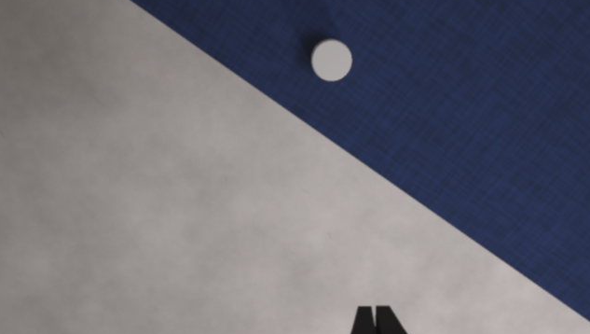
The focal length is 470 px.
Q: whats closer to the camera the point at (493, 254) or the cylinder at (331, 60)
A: the cylinder at (331, 60)
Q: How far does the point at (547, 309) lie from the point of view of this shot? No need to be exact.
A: 0.37 m
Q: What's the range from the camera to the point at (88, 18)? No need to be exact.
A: 0.31 m
